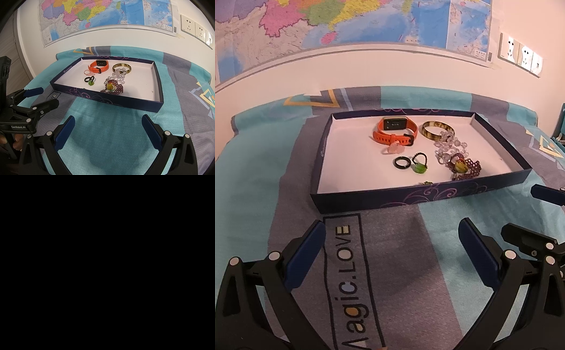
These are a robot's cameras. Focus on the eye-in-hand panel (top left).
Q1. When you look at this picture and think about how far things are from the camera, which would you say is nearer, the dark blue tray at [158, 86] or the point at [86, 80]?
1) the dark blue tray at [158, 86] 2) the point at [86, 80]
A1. 1

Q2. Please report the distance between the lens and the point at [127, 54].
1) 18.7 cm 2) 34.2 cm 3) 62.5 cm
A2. 2

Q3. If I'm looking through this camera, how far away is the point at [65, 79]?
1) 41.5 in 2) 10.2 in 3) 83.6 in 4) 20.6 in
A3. 2

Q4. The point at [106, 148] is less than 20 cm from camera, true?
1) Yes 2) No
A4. 1

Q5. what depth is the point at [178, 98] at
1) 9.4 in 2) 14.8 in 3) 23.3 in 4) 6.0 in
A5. 4

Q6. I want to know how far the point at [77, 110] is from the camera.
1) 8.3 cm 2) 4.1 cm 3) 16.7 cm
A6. 3

